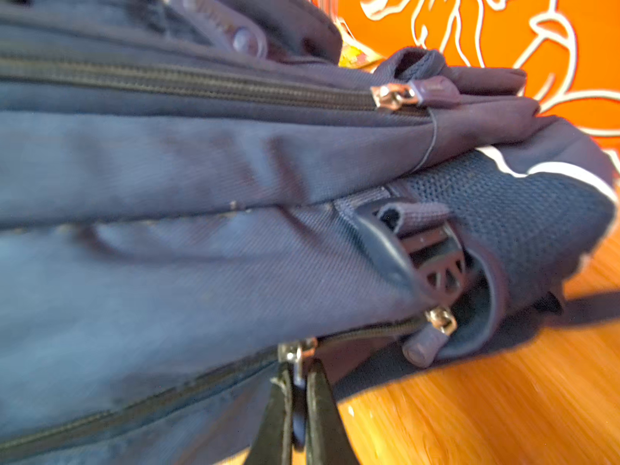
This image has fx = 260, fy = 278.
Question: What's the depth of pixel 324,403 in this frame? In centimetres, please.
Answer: 7 cm

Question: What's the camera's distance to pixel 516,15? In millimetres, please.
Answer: 354 mm

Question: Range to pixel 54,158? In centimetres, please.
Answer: 6 cm

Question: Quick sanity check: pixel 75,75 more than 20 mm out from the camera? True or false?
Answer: True

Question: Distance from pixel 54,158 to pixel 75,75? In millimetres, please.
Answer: 19 mm

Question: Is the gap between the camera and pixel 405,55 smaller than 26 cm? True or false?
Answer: True

